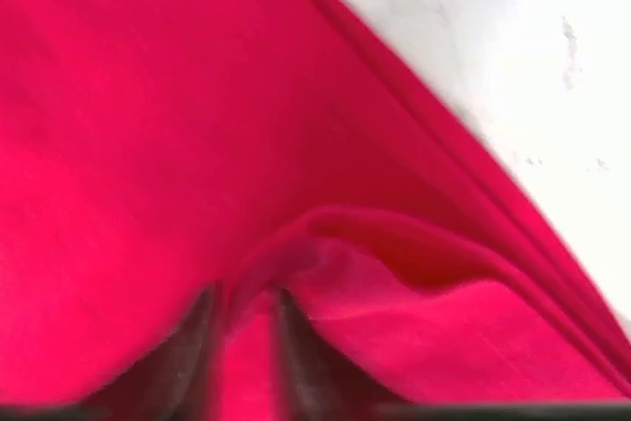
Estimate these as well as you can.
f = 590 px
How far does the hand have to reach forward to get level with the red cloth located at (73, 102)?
Measured along the approach axis, the fingertips are short of the red cloth located at (73, 102) by 7.4 cm.
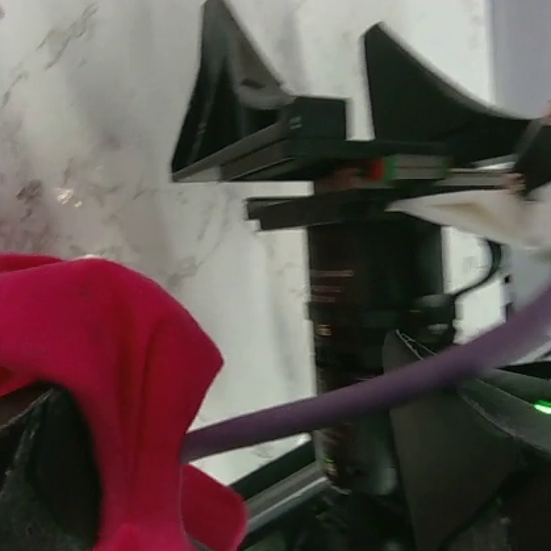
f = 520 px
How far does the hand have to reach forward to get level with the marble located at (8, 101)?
Measured along the approach axis, the fingertips are short of the marble located at (8, 101) by 14.5 cm.
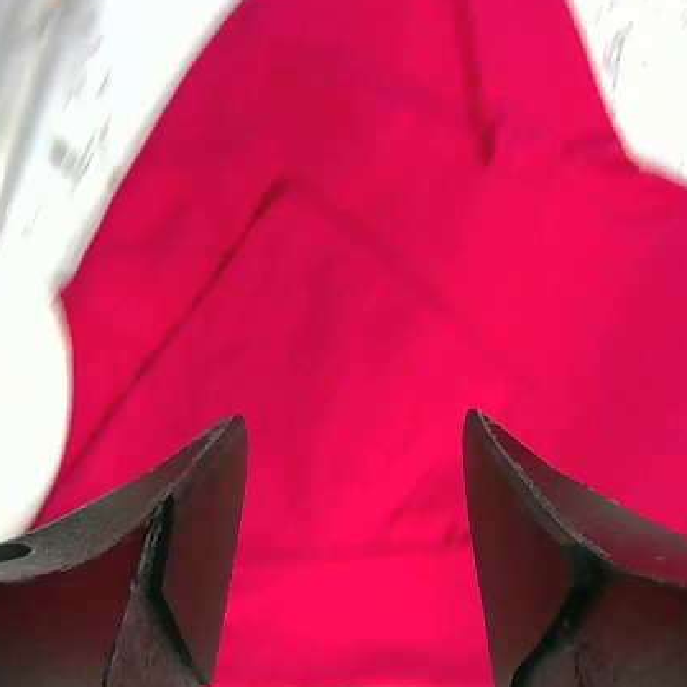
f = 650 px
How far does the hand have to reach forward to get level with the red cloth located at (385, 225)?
Measured along the approach axis, the fingertips are short of the red cloth located at (385, 225) by 15.7 cm.
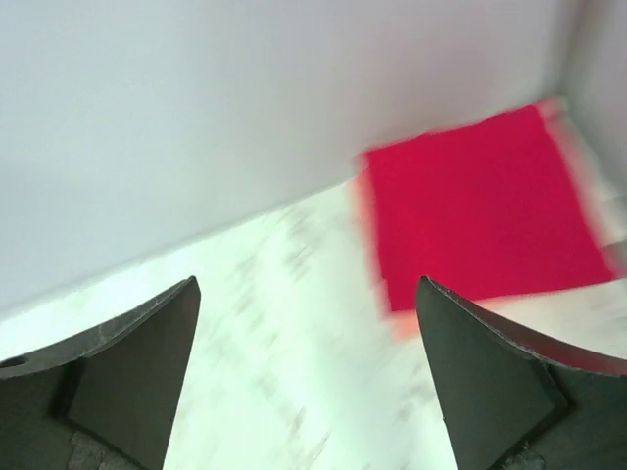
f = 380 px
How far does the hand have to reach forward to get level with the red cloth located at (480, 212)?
Measured along the approach axis, the fingertips are short of the red cloth located at (480, 212) by 22.6 cm.
